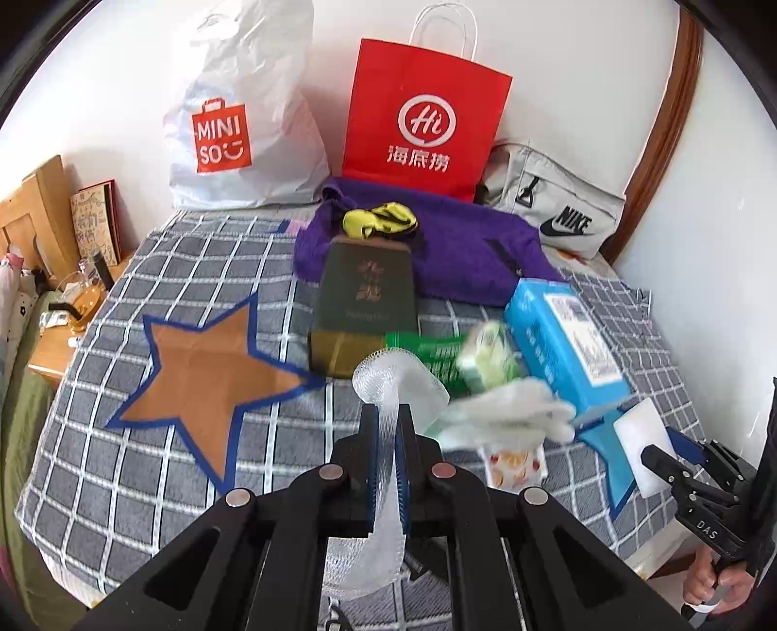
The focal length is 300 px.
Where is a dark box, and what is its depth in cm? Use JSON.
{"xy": [365, 292], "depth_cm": 22.6}
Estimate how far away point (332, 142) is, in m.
0.453
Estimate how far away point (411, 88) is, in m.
0.309
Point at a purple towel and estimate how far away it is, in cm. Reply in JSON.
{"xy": [473, 253], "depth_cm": 40.6}
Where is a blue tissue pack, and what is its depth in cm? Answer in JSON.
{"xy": [557, 336], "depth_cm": 25.1}
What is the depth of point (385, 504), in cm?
10.4
